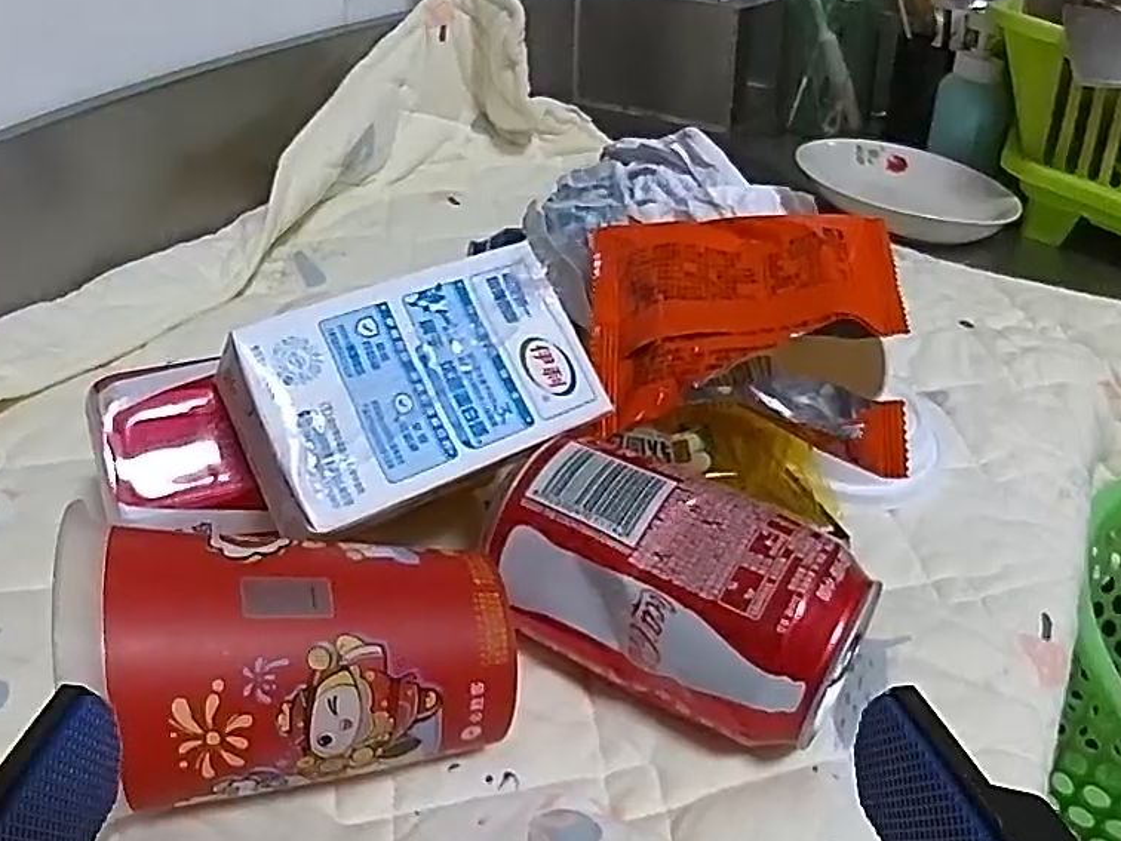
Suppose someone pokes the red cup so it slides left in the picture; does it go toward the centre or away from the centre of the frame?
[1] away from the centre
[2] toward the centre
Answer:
[1]
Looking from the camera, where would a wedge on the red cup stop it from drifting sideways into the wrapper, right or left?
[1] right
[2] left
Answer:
[1]
